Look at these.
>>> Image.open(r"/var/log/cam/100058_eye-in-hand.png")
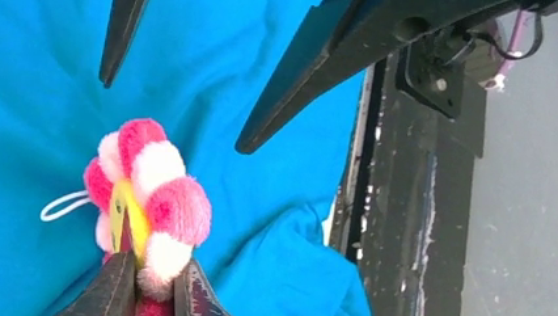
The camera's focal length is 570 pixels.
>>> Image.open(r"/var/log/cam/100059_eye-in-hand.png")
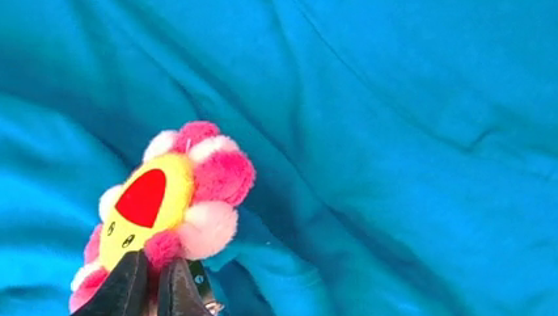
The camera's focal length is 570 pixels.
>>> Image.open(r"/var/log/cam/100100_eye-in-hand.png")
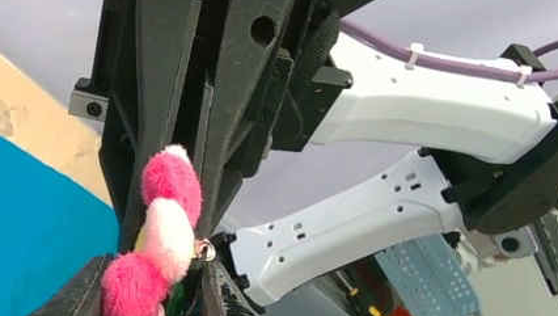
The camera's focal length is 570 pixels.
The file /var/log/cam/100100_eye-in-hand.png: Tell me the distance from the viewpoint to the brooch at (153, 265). 11.9 cm
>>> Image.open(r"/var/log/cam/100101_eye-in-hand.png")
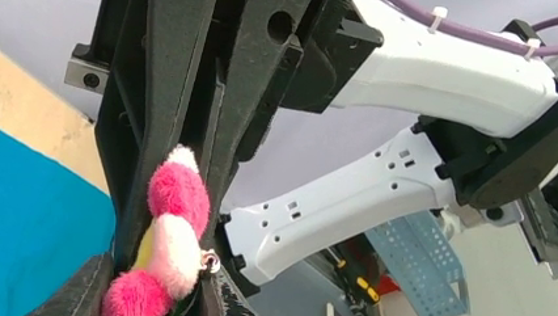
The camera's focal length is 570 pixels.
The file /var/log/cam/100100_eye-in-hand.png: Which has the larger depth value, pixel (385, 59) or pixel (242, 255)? pixel (242, 255)
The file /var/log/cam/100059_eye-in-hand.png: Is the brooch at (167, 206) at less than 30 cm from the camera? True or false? true
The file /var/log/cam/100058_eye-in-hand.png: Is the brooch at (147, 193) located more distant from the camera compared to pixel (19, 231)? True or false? false
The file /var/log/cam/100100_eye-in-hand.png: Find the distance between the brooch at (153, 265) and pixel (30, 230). 47.7 cm
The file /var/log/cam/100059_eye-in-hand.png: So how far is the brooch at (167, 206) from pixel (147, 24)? 12.6 cm
